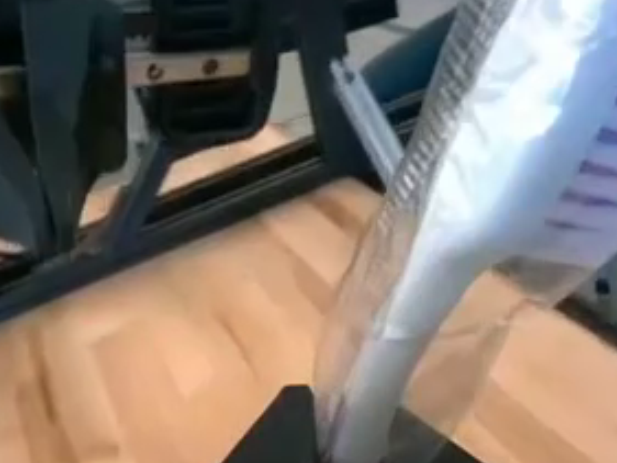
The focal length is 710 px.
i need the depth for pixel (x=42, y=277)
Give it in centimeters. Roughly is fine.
56 centimeters
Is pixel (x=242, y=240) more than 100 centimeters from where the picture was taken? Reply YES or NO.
NO
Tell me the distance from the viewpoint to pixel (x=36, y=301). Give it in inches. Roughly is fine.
22 inches
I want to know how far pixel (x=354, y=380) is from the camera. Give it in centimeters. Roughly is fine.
8 centimeters
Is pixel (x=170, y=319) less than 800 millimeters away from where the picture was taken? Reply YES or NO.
YES
